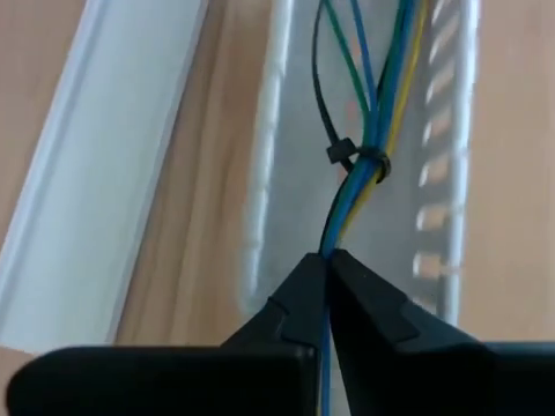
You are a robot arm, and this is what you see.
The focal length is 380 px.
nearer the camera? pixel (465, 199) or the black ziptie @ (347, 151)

The black ziptie @ (347, 151).

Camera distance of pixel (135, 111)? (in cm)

~16.3 centimetres.

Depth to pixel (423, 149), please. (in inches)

~5.7 inches.

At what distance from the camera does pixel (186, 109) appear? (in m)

~0.162 metres.

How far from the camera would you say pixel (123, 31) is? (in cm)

~17.1 centimetres.

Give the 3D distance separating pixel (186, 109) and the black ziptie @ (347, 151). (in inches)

~3.1 inches.

